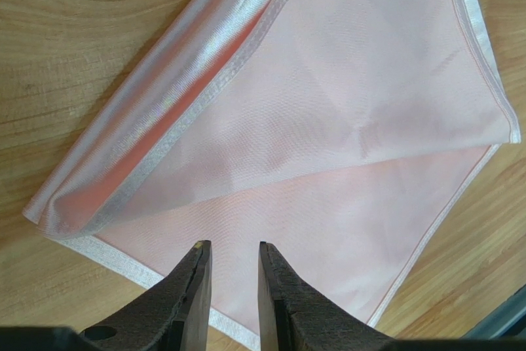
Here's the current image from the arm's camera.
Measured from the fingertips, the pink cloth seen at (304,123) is 9.5cm away.
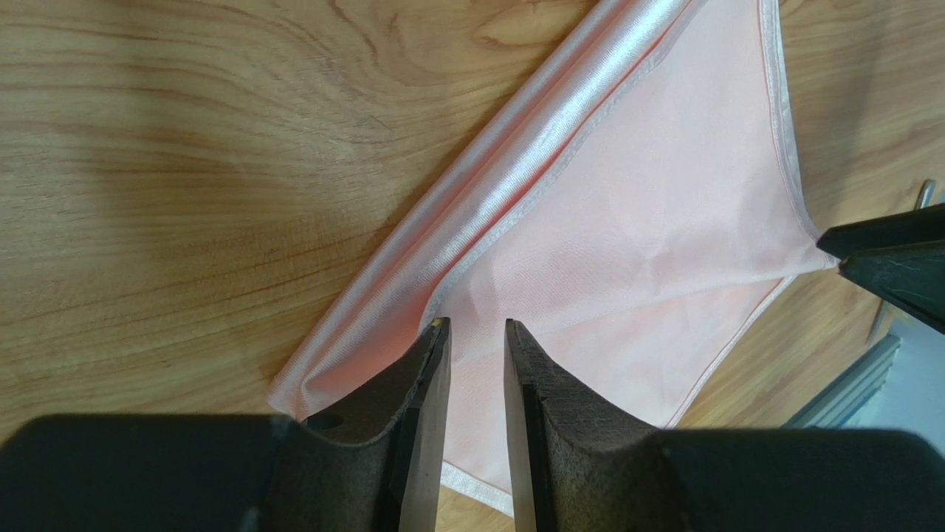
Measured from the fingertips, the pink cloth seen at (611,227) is 8.7cm away.
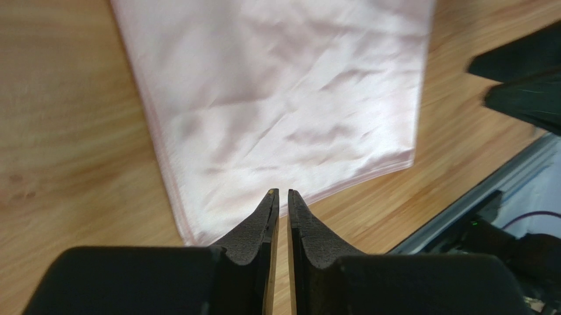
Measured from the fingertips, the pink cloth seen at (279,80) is 9.5cm away.
